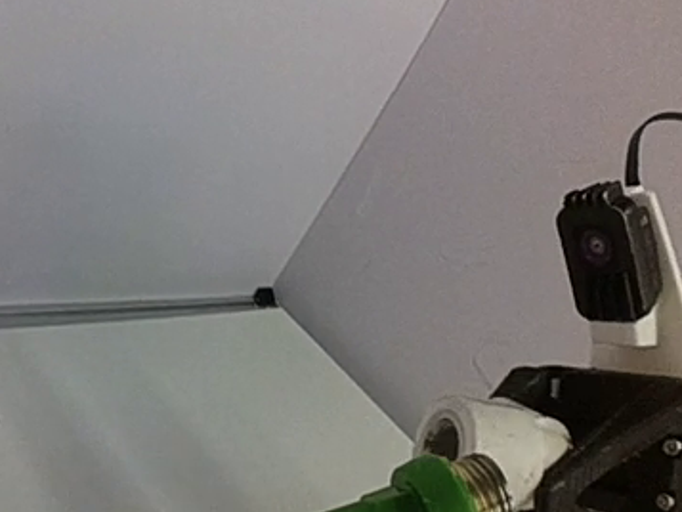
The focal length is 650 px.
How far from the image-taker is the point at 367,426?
73.4 centimetres

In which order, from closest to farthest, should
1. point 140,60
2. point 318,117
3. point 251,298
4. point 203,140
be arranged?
point 140,60 → point 203,140 → point 318,117 → point 251,298

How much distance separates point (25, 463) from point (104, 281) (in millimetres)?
272

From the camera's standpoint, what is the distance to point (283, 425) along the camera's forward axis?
25.37 inches

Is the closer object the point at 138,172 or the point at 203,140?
the point at 138,172

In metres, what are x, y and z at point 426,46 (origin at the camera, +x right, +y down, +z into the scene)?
(0.116, -0.266, 0.808)

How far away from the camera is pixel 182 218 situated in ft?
2.245

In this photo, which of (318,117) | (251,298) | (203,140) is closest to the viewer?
(203,140)

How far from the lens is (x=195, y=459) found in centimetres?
52.7

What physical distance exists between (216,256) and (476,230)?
0.314 metres

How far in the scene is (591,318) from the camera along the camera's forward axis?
270 mm

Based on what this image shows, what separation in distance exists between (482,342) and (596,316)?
506mm

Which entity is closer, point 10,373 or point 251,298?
point 10,373

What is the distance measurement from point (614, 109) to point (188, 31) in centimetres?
46.9

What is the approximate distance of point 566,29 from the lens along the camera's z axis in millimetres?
712

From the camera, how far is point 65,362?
53.0 cm

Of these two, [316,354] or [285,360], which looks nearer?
[285,360]

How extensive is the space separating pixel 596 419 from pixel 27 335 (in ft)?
1.551

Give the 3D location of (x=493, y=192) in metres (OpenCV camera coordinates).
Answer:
(0.183, -0.075, 0.763)

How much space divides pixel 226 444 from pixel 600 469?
1.399 ft

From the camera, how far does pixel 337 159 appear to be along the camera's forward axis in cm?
83.4

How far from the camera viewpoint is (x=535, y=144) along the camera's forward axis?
2.414 feet

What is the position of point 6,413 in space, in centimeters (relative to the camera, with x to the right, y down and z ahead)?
(-25.0, 12.1, 43.6)
